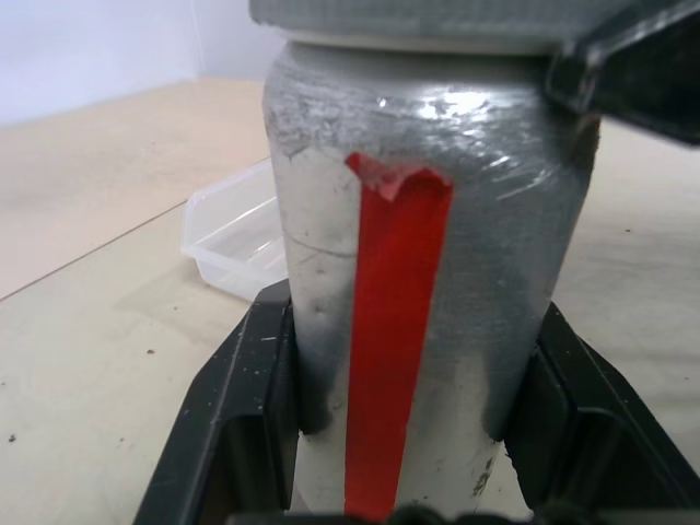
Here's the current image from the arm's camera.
Range to the box at (235,235)?
a: 0.26 metres
b: 0.54 metres
a
Range to point (521,356)?
a: 0.04 metres
b: 0.07 metres
b
Range to the jar at (421,273)?
a: 0.10 metres
b: 0.06 metres
b
Range to point (684,394)?
a: 0.30 metres
b: 0.15 metres
b
Range to point (698,381)?
a: 0.61 metres
b: 0.08 metres
c: 0.16 metres
d: 0.31 metres
c
Range to point (49,305)?
a: 0.36 metres
b: 0.22 metres
c: 0.91 metres
d: 0.57 metres
b
Are the camera and point (89,273) separated by more than 0.4 metres?
a: No
b: Yes
a
